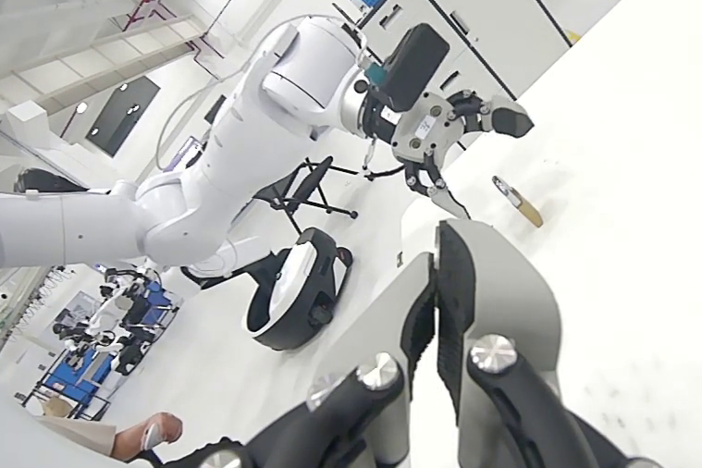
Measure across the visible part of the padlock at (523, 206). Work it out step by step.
True size ≈ 6.8 cm
Edges: (494, 177), (542, 225)
Size in pixels = sqrt((542 - 494)^2 + (225 - 177)^2) = 68 px
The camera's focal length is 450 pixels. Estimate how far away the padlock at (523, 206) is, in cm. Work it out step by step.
Depth = focal length * true size / size in pixels = 450 * 6.8 / 68 = 45.0 cm
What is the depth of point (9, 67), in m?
4.420
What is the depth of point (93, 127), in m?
5.415
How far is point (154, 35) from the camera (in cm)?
554.5
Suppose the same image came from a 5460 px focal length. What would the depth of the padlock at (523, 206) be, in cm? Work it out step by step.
Depth = focal length * true size / size in pixels = 5460 * 6.8 / 68 = 546.0 cm
